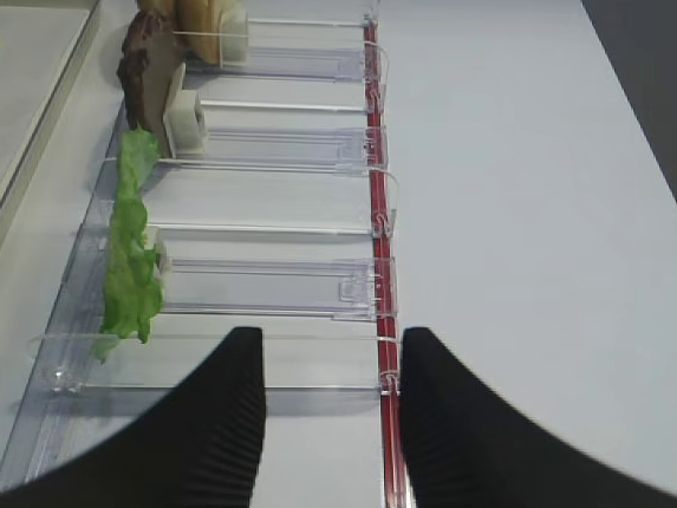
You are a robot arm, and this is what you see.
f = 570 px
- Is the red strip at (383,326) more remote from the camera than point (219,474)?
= yes
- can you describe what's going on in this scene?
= a clear plastic rack with several slots sits on a white surface, with a red strip running along its right side. some burger ingredients stand in the slots on the left, including bun pieces, a brown patty and green lettuce, while the nearer slots look empty. two dark gripper fingers reach in from the bottom of the view.
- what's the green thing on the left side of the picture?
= a piece of leafy lettuce
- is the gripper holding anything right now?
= no, the gripper is open and isn't holding anything.
